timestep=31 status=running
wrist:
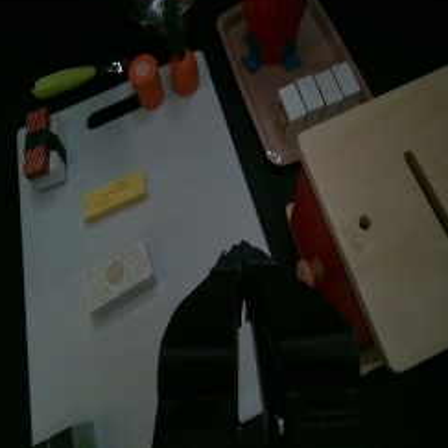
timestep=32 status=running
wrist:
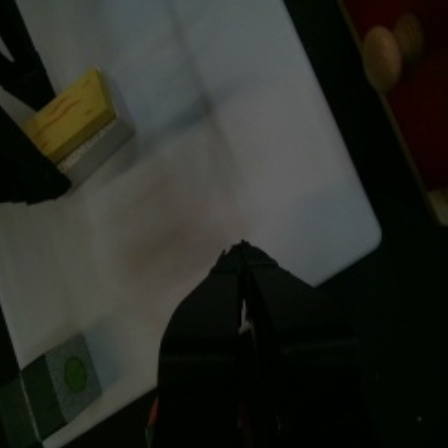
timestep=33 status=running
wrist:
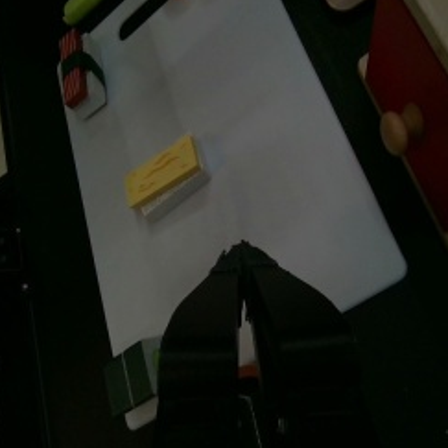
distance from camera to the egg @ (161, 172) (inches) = 10.4
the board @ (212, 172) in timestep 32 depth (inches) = 7.7
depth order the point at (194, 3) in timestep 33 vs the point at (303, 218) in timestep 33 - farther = point at (194, 3) in timestep 33
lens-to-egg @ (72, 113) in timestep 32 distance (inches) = 7.1
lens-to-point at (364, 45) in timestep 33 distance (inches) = 9.9
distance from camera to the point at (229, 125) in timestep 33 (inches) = 11.1
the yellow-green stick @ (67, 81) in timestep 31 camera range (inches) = 15.7
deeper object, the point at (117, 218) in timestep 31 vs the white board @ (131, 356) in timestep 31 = point at (117, 218) in timestep 31
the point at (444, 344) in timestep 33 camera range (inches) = 7.9
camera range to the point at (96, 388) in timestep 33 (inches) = 11.3
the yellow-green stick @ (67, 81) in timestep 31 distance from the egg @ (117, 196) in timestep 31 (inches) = 6.5
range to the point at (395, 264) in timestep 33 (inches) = 8.5
